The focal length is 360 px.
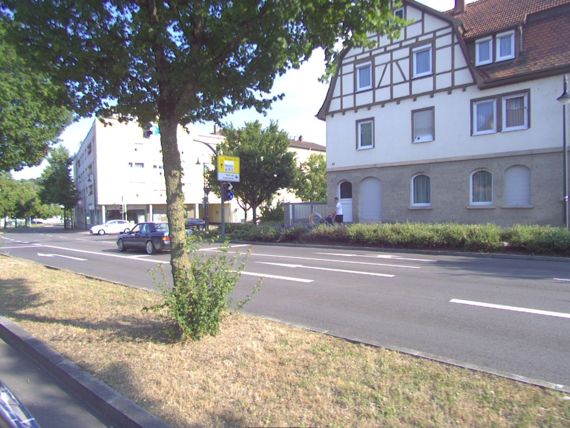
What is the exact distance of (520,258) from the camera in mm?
11384

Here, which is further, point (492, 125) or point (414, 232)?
point (492, 125)

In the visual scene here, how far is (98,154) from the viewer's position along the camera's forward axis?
41.2m

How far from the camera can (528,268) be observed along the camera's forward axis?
377 inches

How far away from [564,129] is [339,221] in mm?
9743

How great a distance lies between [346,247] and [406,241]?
2688 mm

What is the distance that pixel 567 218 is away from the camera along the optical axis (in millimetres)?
13421

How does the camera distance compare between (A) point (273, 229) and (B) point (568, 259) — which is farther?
(A) point (273, 229)

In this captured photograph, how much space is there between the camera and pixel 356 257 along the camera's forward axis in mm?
13169

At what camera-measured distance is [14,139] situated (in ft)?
36.7

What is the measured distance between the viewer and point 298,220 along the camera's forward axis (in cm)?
2240

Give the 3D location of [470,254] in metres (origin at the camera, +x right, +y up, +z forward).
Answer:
(6.38, -1.36, 12.34)

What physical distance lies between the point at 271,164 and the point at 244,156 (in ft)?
6.83

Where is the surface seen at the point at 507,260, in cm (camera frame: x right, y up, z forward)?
(710, -144, 1146)

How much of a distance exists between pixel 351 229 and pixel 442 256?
4.25 meters

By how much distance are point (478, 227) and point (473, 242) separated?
0.95 metres

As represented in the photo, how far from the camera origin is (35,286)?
286 inches

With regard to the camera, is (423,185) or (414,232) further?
(423,185)

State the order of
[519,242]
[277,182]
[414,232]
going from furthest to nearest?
[277,182], [414,232], [519,242]

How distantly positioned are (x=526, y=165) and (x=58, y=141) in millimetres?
17695

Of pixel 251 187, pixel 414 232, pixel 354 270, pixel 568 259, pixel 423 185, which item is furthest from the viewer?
pixel 251 187

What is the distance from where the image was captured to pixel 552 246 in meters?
11.4

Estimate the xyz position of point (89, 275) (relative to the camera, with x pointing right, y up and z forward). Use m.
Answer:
(-5.28, -1.62, 9.53)
